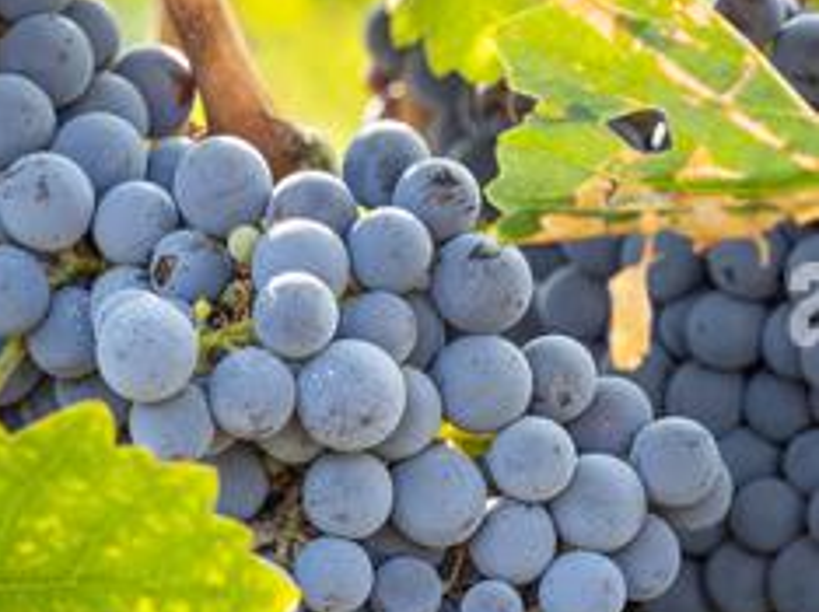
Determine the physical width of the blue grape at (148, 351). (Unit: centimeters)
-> 1.4 centimeters.
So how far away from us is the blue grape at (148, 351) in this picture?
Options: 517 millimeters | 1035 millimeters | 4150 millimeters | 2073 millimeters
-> 517 millimeters
